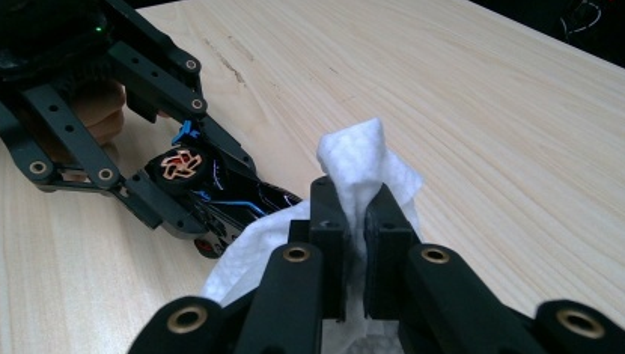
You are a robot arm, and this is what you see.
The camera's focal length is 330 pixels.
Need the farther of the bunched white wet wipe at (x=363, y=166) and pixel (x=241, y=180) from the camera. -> Pixel (x=241, y=180).
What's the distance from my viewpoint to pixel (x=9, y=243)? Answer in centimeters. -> 18.0 centimeters.
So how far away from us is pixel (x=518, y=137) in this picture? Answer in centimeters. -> 24.9 centimeters.
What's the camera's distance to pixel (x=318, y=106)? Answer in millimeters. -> 270 millimeters.
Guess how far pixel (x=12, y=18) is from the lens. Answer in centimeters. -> 12.7 centimeters.
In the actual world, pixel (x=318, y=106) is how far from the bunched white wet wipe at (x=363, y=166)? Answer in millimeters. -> 189 millimeters.
